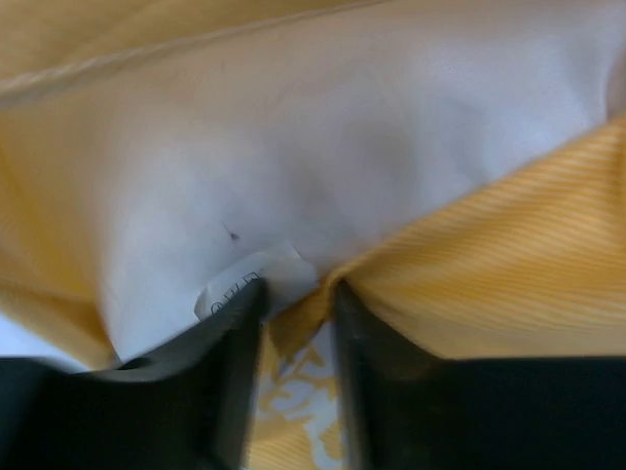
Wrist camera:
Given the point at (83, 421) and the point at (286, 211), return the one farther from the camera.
The point at (286, 211).
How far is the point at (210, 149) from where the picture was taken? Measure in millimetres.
About 131 mm.
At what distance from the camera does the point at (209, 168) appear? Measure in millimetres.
About 133 mm.
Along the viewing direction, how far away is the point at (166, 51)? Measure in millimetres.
About 126 mm.
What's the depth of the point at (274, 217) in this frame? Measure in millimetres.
About 136 mm.
